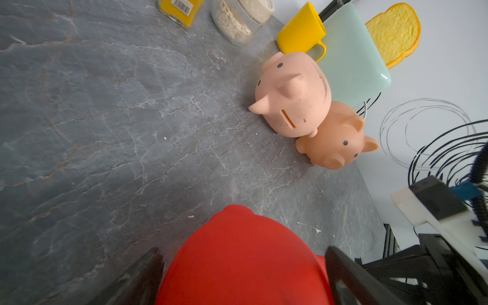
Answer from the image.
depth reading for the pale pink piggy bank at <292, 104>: 22.3 cm
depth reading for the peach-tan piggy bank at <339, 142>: 26.8 cm
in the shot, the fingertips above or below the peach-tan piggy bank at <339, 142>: below
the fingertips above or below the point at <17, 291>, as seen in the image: above
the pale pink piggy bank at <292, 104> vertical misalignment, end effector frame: 4.2 cm up
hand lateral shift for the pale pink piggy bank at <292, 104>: 6.5 cm right
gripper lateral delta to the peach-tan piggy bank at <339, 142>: 15.3 cm right
